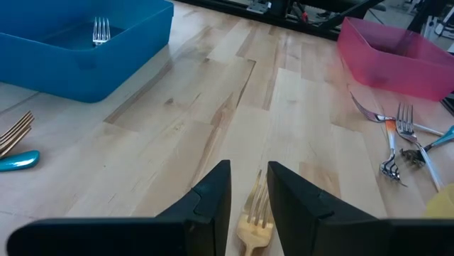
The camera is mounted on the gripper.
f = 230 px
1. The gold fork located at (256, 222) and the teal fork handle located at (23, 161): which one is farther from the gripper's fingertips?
teal fork handle
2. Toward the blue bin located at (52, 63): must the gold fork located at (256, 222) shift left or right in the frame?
left
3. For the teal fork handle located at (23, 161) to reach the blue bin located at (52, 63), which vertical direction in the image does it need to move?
up
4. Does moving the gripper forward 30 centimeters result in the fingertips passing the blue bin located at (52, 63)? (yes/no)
Yes.
